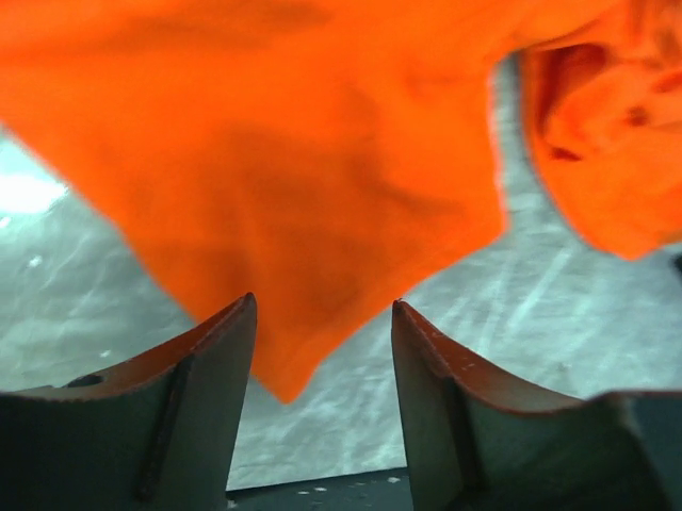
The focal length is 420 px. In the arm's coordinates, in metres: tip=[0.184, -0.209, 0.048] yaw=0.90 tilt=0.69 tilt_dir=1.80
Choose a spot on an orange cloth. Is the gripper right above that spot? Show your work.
Orange cloth: pixel (290, 151)
Where the gripper would land: (287, 271)
Offset right in the image: about 0.002 m
Offset up in the image: about 0.050 m
Image right, in the arm's axes = (cos(yaw), sin(yaw)) = (cos(0.90), sin(0.90)) = (0.622, 0.783)
Image up, in the arm's axes = (-sin(yaw), cos(yaw)) = (-0.783, 0.622)
Move = offset right * image right + offset up * image up = 0.002 * (0.622, 0.783) + 0.050 * (-0.783, 0.622) = (-0.038, 0.033) m
Target = tip + move = (0.184, -0.209) + (-0.038, 0.033) = (0.146, -0.176) m
Distance to move = sqrt((-0.038)^2 + 0.033^2) = 0.050 m
Lined up (within 0.02 m)? 0.050 >= 0.02, so no
